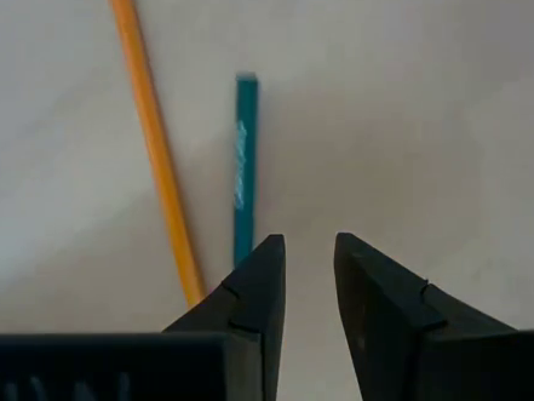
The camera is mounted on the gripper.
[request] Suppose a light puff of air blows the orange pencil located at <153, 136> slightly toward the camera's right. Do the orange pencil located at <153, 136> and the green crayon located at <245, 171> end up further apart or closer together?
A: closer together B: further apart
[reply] A
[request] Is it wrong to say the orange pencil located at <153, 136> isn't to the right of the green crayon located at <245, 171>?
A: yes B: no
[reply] B
